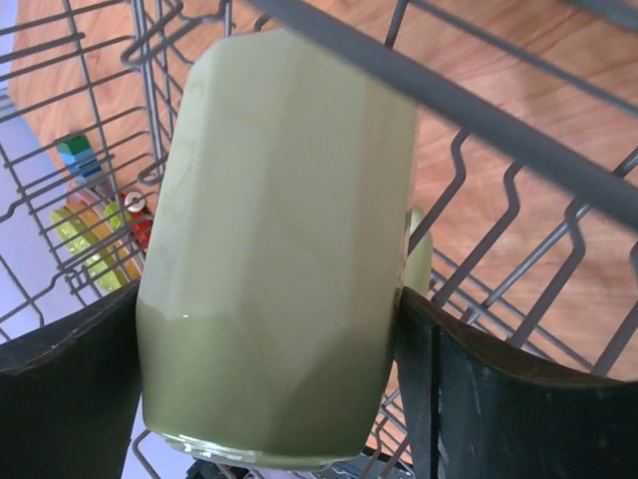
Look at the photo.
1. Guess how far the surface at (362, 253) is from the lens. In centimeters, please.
10.5 cm
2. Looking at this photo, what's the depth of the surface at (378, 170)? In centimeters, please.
10.8 cm
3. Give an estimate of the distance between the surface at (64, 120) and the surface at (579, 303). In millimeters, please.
724 mm
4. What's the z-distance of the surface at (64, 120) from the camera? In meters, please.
0.655 m
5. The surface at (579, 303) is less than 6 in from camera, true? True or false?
False
